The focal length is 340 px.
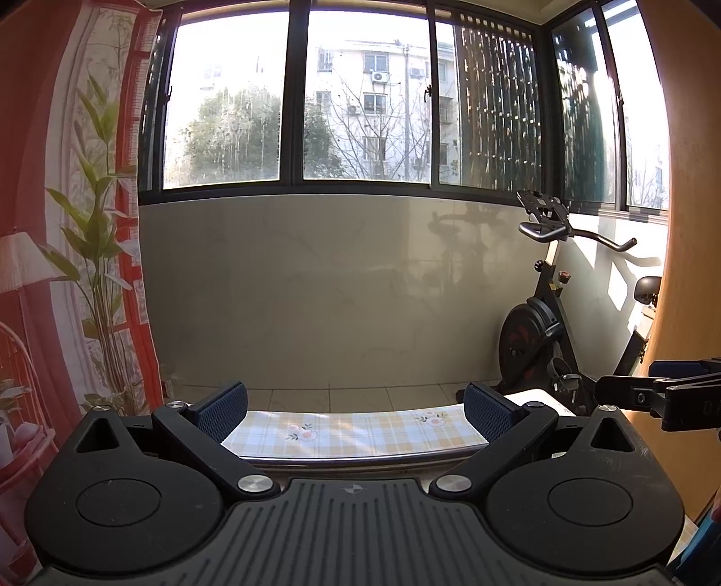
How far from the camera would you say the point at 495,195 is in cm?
160.4

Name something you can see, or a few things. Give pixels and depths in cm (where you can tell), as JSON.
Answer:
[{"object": "exercise bike", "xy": [540, 325], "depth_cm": 128.2}, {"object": "wide dark-framed window", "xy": [297, 99]}]

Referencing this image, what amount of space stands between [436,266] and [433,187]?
1.344ft

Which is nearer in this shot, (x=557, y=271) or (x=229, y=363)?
(x=557, y=271)

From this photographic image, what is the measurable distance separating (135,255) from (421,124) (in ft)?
4.828

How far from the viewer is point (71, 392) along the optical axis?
630 millimetres

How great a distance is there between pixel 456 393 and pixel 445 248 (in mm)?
774

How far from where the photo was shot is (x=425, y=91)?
1517 millimetres

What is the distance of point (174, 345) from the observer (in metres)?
1.606

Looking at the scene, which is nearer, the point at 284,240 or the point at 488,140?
the point at 284,240

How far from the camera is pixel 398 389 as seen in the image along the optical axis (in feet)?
5.757

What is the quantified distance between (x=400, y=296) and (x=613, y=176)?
1272 mm

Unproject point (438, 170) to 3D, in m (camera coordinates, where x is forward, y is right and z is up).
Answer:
(1.622, 0.435, 0.697)

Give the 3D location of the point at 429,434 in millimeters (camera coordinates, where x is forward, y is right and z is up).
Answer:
(621, 147, -257)

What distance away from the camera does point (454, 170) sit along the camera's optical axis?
1672 mm

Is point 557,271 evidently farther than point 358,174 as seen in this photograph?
No

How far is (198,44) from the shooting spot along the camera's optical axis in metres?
1.335

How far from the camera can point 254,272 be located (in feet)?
5.124
